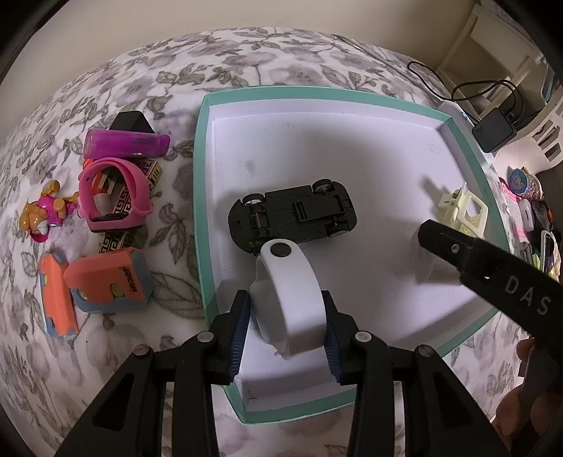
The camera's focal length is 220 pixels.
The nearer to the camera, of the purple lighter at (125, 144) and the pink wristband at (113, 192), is the purple lighter.
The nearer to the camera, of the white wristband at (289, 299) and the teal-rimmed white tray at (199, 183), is the white wristband.
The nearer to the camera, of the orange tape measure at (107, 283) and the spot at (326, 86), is the orange tape measure at (107, 283).
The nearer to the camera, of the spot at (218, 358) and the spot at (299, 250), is the spot at (218, 358).
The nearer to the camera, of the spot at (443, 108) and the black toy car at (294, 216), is the black toy car at (294, 216).
